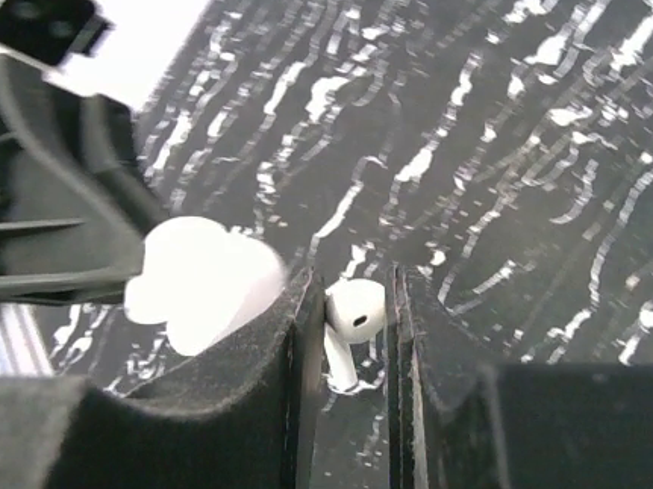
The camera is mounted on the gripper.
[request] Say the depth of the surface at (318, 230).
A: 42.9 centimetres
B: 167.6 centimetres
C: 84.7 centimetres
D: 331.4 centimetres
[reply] A
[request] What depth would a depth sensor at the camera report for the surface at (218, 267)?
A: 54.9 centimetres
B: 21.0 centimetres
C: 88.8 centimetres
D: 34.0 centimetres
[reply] B
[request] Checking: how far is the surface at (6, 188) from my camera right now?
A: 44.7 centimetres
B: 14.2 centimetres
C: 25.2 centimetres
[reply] C
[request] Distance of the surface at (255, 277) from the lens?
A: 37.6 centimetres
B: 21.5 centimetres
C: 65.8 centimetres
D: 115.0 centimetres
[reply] B
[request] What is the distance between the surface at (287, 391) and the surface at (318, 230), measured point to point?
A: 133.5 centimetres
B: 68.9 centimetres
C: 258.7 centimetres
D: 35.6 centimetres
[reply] D
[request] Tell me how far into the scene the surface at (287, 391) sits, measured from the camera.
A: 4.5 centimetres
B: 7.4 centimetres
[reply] B
